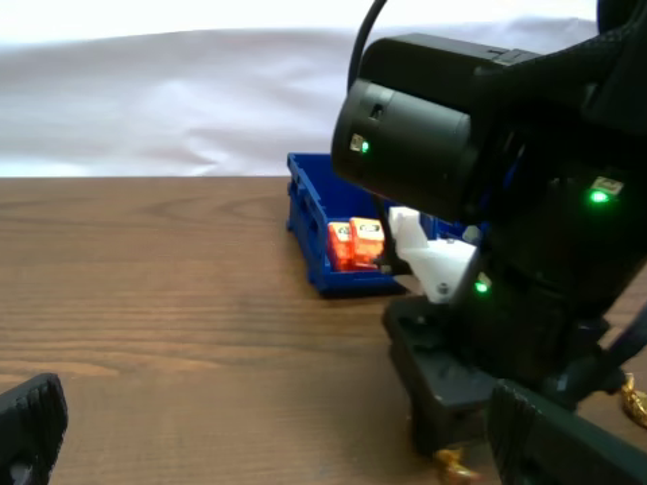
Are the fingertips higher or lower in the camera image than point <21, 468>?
higher

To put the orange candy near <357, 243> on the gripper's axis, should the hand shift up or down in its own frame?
down

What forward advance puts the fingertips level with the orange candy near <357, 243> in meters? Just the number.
0.288

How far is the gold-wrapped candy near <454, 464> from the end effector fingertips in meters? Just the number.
0.220

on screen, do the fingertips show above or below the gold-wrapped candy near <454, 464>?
above

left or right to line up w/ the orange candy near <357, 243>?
right

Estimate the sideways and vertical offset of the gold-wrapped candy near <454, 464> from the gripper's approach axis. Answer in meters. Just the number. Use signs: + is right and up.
0.105, -0.159

